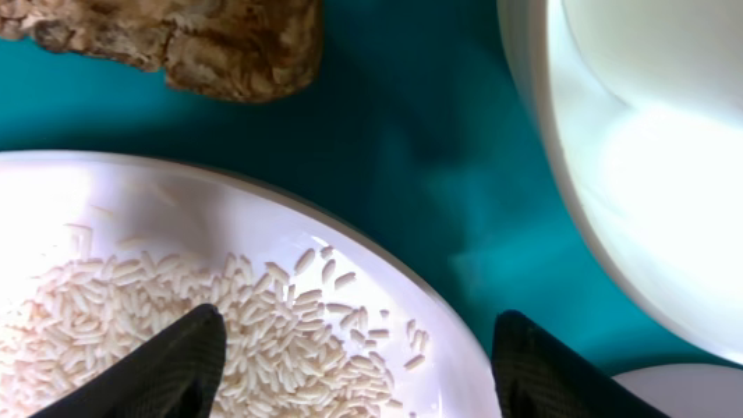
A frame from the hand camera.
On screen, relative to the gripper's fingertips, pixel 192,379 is lower.
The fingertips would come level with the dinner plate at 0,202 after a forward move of 0.01 m.
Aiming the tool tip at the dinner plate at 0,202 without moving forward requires 0.07 m to the left and 0.03 m up.
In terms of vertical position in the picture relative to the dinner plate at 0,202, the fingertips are further down.
